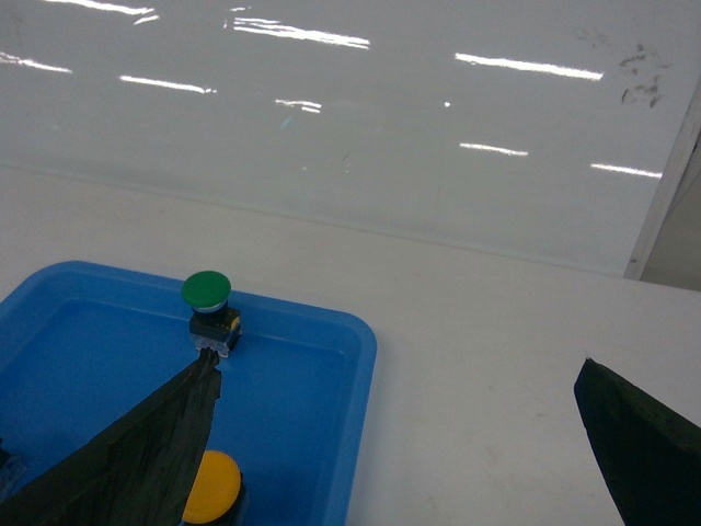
is the green button at (208, 308) more right than the gripper fingers
Answer yes or no. No
Give a pixel on the yellow button, and its distance along the optical axis in centimetres. (210, 487), 24.0 cm
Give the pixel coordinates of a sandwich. Not visible
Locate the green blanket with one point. Not in frame
